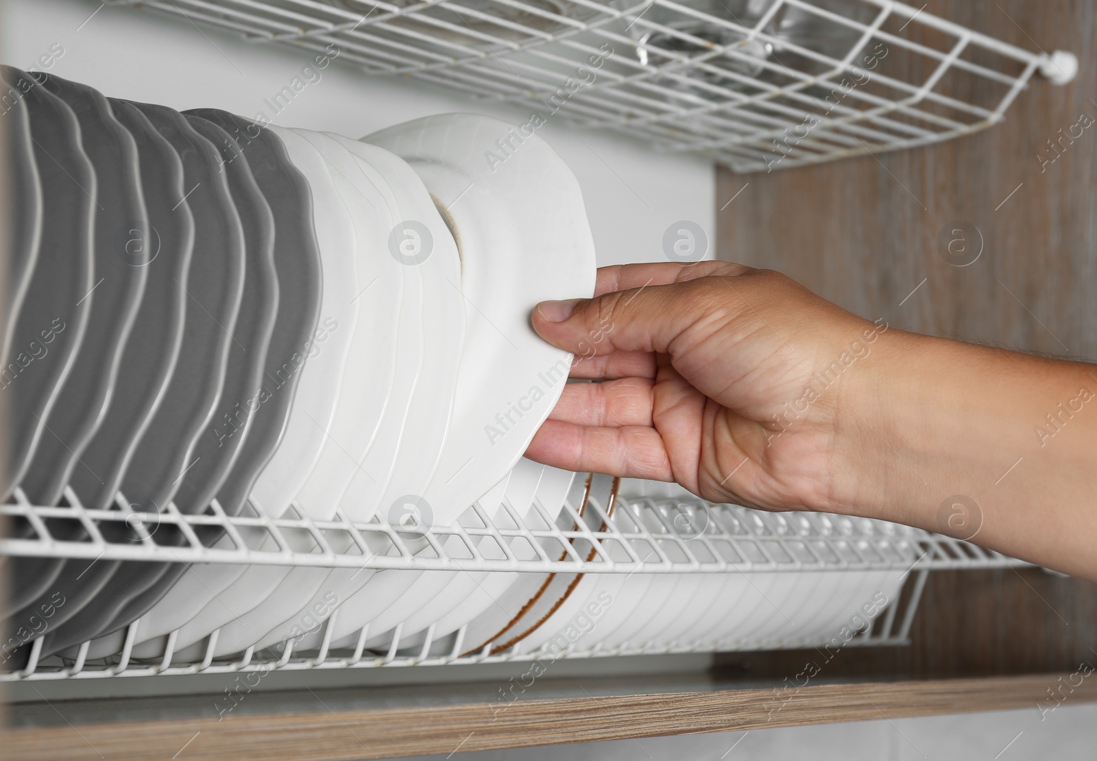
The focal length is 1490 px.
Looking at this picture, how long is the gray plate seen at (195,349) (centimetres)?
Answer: 23.2 centimetres
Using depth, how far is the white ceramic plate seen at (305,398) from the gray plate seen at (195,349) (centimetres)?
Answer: 6.0 centimetres
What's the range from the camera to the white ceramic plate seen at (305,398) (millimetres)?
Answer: 716 millimetres
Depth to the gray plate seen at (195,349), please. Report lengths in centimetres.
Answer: 68.3 centimetres
